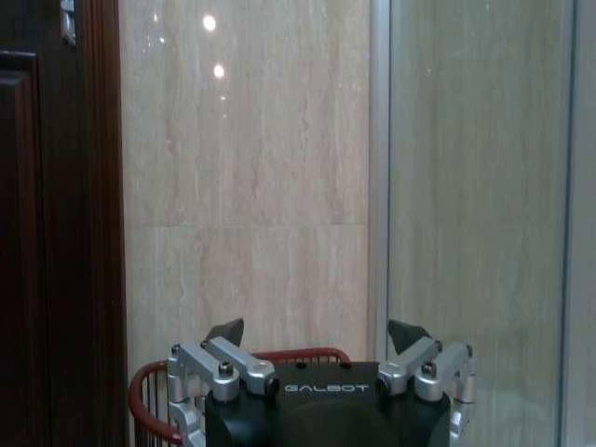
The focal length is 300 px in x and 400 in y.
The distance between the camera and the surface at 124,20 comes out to fifty-four centimetres.
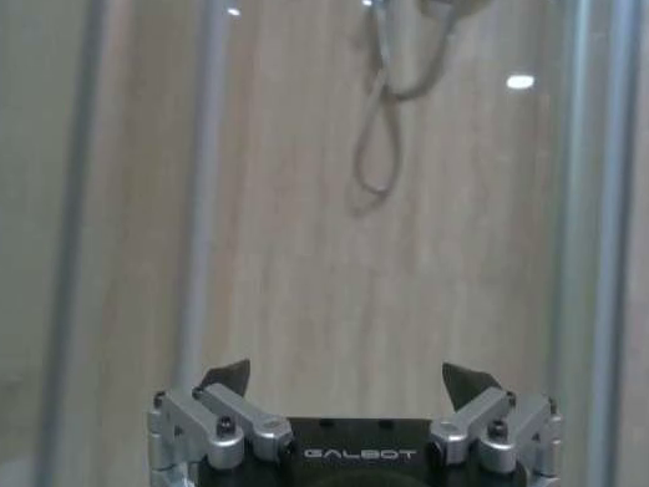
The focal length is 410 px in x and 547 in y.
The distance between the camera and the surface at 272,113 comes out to one hundred thirteen centimetres.
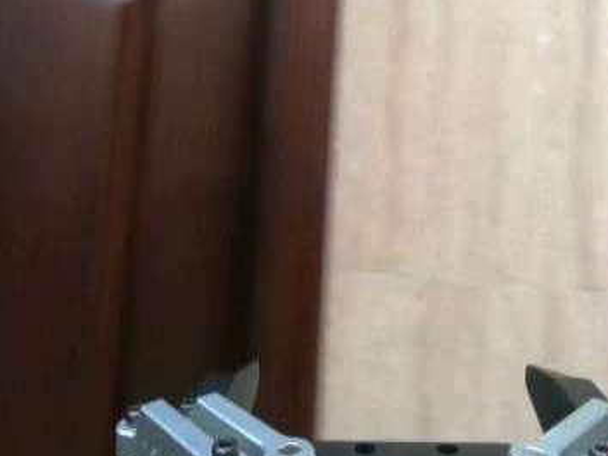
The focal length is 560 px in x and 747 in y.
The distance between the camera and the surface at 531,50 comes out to seventy-five centimetres.
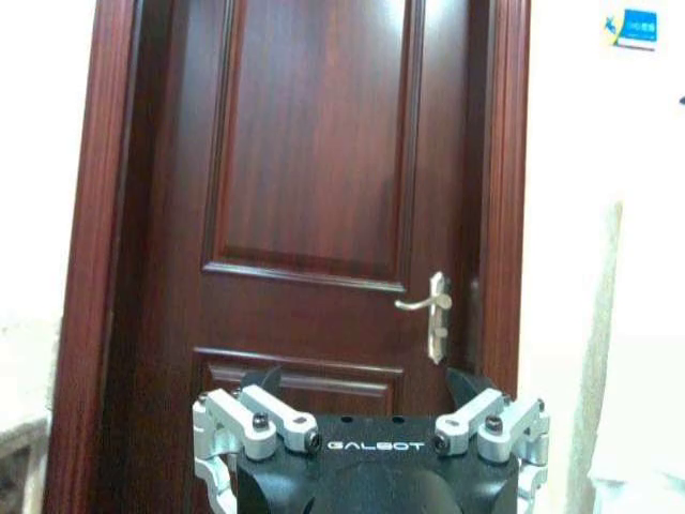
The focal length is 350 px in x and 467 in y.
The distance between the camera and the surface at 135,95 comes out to sixty-six centimetres.
